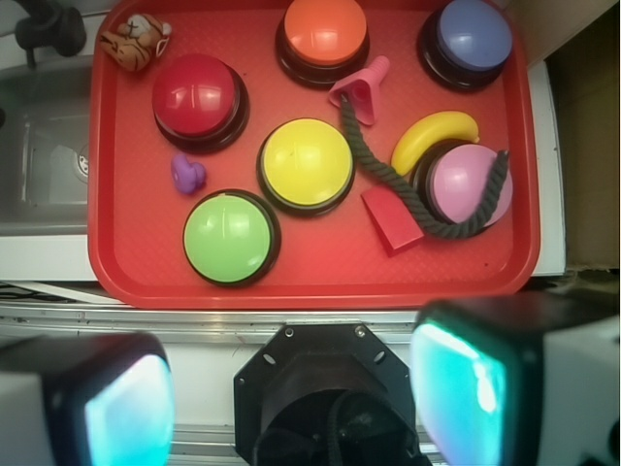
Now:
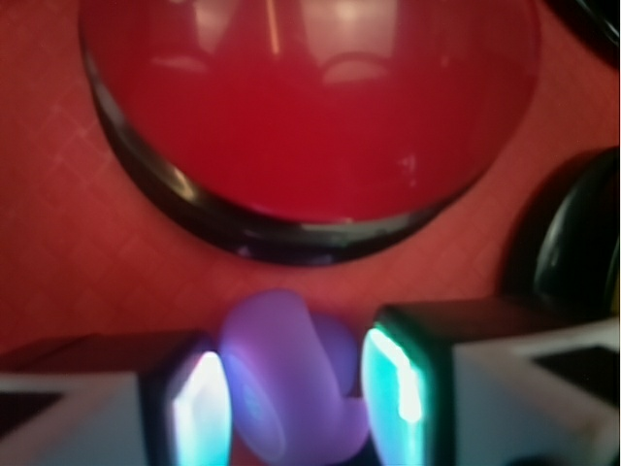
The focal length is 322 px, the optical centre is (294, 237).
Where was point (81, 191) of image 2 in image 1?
[150, 136]
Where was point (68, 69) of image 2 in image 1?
[148, 108]
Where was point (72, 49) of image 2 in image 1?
[149, 103]
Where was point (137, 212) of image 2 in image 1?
[162, 141]
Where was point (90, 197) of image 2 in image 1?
[152, 138]
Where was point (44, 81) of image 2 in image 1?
[142, 110]
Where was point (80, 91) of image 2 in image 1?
[151, 113]
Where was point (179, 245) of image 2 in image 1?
[171, 149]
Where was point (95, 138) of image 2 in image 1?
[154, 124]
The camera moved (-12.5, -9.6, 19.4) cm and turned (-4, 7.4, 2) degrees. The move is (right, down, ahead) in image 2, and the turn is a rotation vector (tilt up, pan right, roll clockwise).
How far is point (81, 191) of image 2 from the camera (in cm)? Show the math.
Same point in image 1: (150, 136)
Lens distortion: too large to triangulate
Depth ≈ 6.6 cm
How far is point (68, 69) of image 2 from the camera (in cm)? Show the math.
Same point in image 1: (148, 108)
Lens distortion: too large to triangulate
Depth ≈ 6.5 cm
